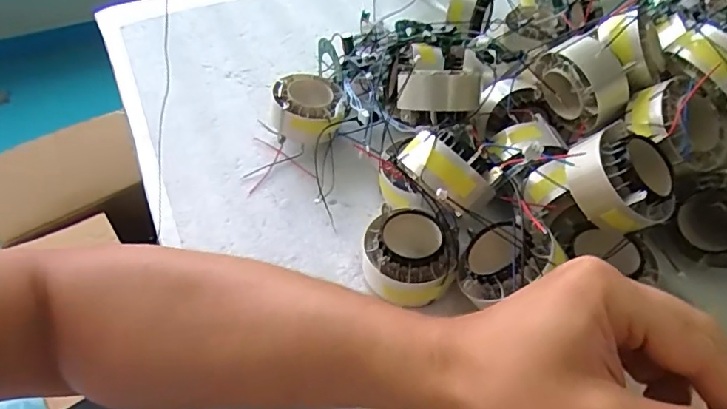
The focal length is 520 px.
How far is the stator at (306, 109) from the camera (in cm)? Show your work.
Opposite edges: (306, 74), (306, 145)
Actual size ~ 6.4 cm
Size in pixels = 145 - 74 = 71 px
Depth = focal length * actual size / size in pixels = 520 * 6.4 / 71 = 46.9 cm
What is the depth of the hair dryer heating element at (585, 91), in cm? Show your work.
Opposite edges: (561, 44), (609, 123)
Actual size ~ 6.8 cm
Size in pixels = sqrt((609 - 561)**2 + (123 - 44)**2) = 92 px
Depth = focal length * actual size / size in pixels = 520 * 6.8 / 92 = 38.4 cm
